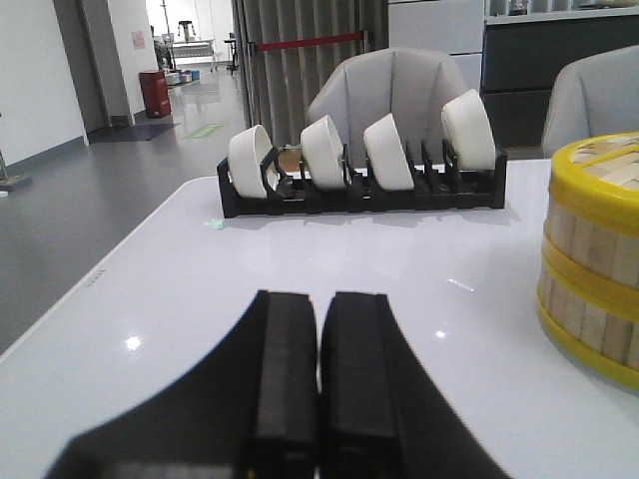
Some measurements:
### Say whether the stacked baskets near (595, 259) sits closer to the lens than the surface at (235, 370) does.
No

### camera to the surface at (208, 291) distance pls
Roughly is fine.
About 52 centimeters

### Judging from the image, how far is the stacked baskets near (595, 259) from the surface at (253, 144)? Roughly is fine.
About 48 centimeters

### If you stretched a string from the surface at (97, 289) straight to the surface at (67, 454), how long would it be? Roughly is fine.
About 53 centimeters

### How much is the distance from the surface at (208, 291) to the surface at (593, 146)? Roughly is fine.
About 39 centimeters

